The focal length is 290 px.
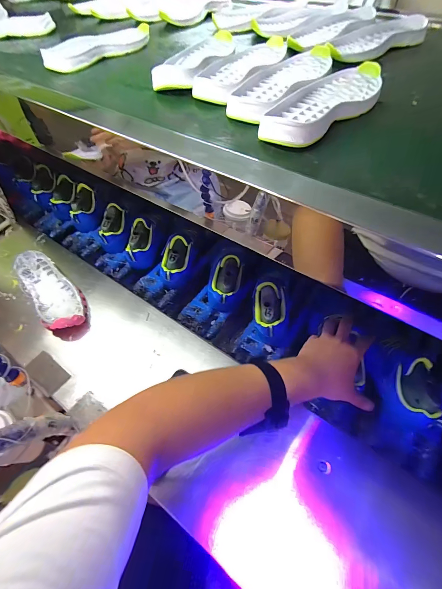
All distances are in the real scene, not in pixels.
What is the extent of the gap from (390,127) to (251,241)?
1.337ft

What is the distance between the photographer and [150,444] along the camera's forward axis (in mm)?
260

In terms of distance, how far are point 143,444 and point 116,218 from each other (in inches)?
24.69

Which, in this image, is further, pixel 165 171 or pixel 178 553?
pixel 165 171

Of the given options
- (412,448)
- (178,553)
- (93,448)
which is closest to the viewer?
(93,448)

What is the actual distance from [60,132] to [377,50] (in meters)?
1.152

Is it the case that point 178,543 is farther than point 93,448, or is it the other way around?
point 178,543

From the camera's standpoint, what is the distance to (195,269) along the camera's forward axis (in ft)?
2.369

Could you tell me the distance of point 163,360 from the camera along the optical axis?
546 millimetres

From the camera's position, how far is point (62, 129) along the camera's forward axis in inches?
45.92

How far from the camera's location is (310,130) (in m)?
0.323

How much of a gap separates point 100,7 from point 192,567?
1.233 meters

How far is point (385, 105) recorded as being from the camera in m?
0.400

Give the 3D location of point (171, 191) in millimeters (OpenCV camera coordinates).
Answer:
(-190, -400, 1122)

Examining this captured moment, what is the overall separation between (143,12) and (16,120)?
0.609 m

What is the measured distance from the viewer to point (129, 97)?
0.448 meters

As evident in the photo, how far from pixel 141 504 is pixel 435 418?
44.4 centimetres

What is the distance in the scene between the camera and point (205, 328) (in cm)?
62.9

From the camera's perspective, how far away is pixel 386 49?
51.3cm

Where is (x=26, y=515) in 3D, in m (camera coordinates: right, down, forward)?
(-0.123, 0.140, 0.184)

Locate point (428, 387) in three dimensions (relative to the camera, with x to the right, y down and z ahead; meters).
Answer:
(0.324, 0.145, 0.454)

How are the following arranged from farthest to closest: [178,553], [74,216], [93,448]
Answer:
[74,216], [178,553], [93,448]
